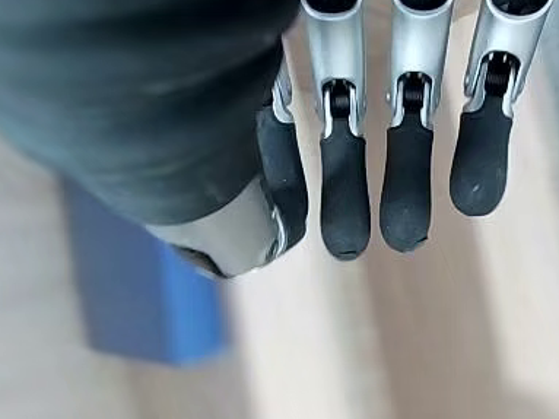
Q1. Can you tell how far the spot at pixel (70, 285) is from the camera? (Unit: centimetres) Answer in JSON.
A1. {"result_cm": 51.0}

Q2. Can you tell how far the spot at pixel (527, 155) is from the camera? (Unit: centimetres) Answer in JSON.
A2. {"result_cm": 55.4}

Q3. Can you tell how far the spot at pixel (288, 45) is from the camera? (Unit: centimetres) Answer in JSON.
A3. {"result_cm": 14.4}

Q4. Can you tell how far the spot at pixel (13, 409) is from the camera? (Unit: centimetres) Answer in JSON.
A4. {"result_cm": 46.4}

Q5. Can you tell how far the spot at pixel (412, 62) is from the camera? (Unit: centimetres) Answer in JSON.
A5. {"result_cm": 11.8}

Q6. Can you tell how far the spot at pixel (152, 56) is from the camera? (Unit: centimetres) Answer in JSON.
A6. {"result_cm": 5.2}

